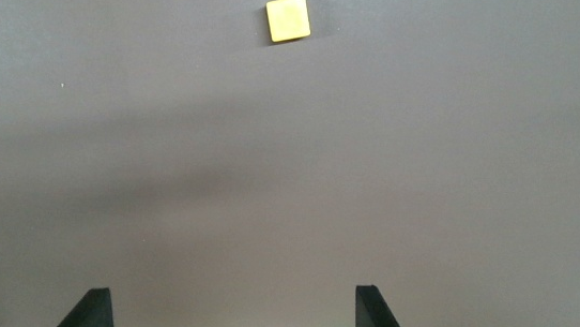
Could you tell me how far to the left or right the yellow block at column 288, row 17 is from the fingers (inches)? right: 1.9 inches
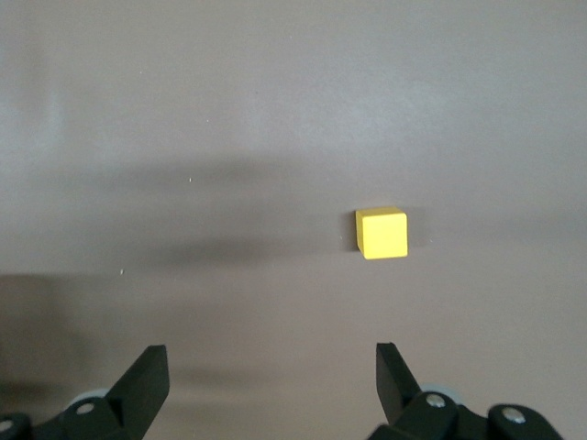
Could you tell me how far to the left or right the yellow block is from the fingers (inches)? right: 4.3 inches
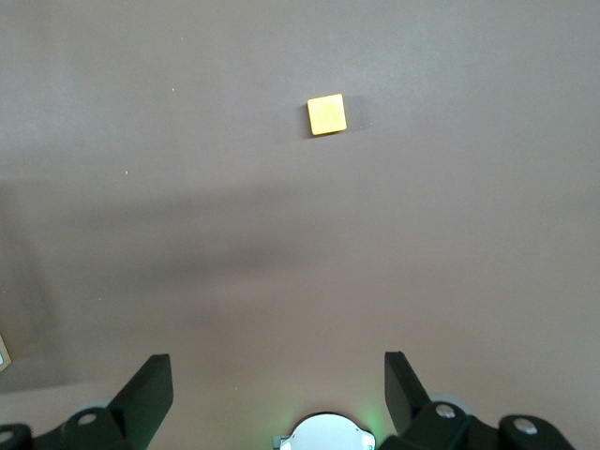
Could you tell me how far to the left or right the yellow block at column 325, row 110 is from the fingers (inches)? right: 1.9 inches
